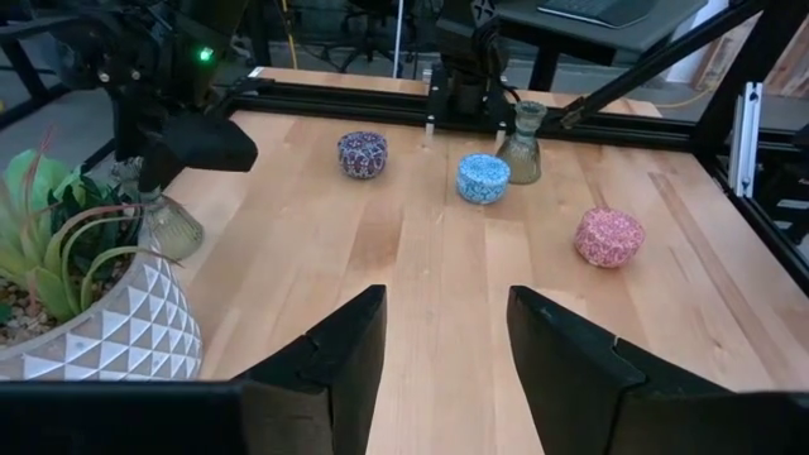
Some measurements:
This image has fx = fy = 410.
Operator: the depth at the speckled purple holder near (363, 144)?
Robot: From the viewpoint of this photo, the speckled purple holder near (363, 144) is 20.4 in away.
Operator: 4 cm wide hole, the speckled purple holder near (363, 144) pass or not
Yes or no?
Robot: No.
